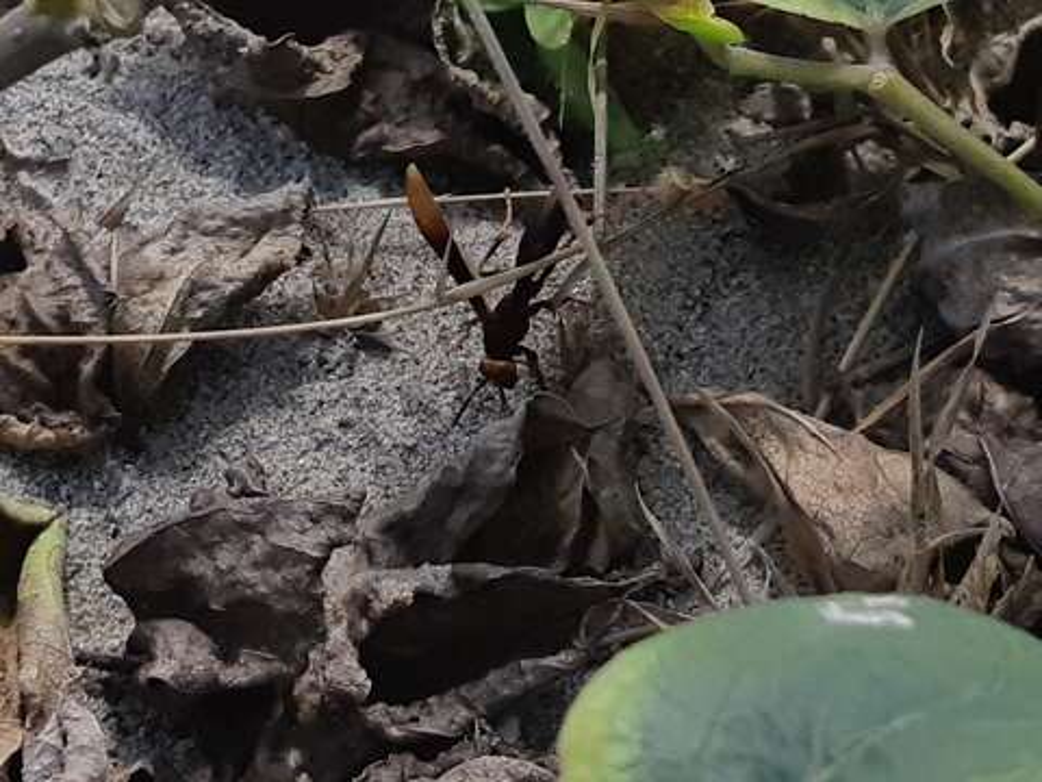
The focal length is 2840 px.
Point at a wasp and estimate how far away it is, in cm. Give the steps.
Location: (513, 303)
Endpoints: (413, 166), (541, 385)
Size in pixels = √((541 - 413)² + (385 - 166)²) = 254 px
True size ≈ 2.6 cm
Distance = focal length × true size / size in pixels = 2840 × 2.6 / 254 = 29.1 cm
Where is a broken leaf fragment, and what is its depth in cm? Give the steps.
Location: (832, 492)
Endpoints: (684, 409), (984, 526)
Size in pixels = √((984 - 684)² + (526 - 409)²) = 322 px
True size ≈ 3.2 cm
Distance = focal length × true size / size in pixels = 2840 × 3.2 / 322 = 28.2 cm
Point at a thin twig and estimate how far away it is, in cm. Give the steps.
Location: (480, 198)
Endpoints: (315, 207), (654, 190)
Size in pixels = √((654 - 315)² + (207 - 190)²) = 339 px
True size ≈ 3.7 cm
Distance = focal length × true size / size in pixels = 2840 × 3.7 / 339 = 31.0 cm
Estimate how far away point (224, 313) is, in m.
0.30
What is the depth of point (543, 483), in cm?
28.3
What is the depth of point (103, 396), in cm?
29.4
